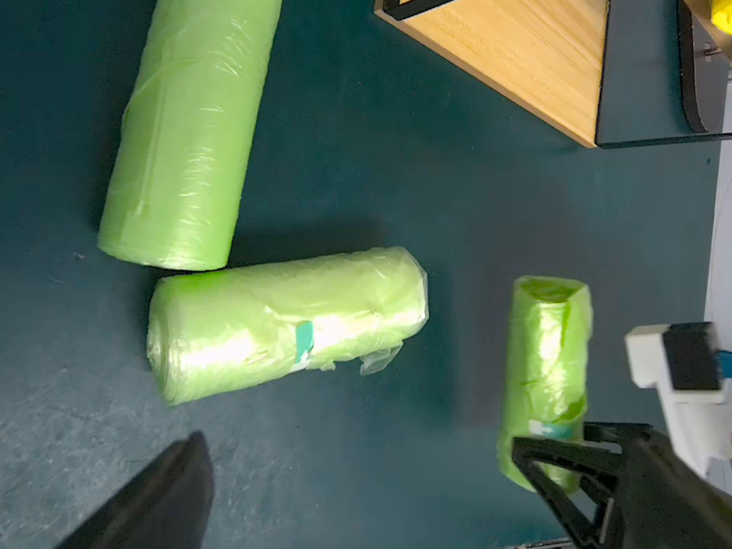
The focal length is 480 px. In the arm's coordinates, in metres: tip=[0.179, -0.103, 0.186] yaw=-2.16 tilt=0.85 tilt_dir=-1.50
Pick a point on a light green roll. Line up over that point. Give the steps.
Light green roll: pixel (552, 306)
Going straight down, the gripper lands at: (196, 337)
Gap right in the image ≈ 0.198 m
Gap up in the image ≈ -0.010 m (measured parallel to the ground, though from here the point appears above the landing spot)
Image right, in the arm's axes = (cos(yaw), sin(yaw)) = (cos(-2.16), sin(-2.16)) = (-0.556, -0.831)
Image up, in the arm's axes = (-sin(yaw), cos(yaw)) = (0.831, -0.556)
Move = gap right × image right + gap up × image up = 0.198 × (-0.556, -0.831) + (-0.010) × (0.831, -0.556) = (-0.118, -0.159) m
New position = tip + move = (0.179, -0.103) + (-0.118, -0.159) = (0.061, -0.262) m
Distance to move = √((-0.118)² + (-0.159)²) = 0.198 m
Lined up to begin with (within 0.02 m)? 0.198 ≥ 0.02, so no
